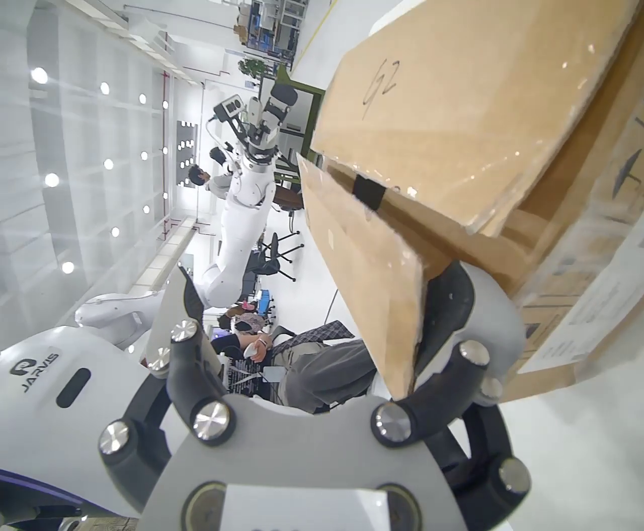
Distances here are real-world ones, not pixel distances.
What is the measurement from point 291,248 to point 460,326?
3614mm

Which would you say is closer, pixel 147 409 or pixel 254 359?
pixel 147 409

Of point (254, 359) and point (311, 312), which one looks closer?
point (254, 359)

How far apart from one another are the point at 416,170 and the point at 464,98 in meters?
0.036

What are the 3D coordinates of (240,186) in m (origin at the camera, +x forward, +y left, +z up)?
(0.580, 0.173, 0.168)

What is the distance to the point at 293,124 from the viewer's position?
6.408ft

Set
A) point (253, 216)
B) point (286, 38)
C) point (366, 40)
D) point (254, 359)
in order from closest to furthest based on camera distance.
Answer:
1. point (366, 40)
2. point (253, 216)
3. point (254, 359)
4. point (286, 38)

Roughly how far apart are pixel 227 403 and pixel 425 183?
114 mm

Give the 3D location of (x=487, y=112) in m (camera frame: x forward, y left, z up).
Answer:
(0.087, -0.069, 0.056)

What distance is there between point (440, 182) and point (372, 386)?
96.3 centimetres

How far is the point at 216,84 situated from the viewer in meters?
6.010

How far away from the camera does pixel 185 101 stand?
6.148 meters

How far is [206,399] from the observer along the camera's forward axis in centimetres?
6.3

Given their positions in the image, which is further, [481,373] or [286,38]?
[286,38]

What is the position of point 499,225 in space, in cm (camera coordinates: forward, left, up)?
(7.5, -6.2, 1.0)

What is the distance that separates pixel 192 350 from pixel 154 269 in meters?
7.811

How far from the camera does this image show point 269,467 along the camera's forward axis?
5.0 cm

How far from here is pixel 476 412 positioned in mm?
70

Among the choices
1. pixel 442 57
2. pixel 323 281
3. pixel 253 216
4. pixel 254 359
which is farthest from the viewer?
pixel 323 281

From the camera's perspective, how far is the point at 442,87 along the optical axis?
0.373 feet

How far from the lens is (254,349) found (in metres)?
1.149

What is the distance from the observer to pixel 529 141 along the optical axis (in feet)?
0.231

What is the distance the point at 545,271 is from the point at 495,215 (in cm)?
3.8
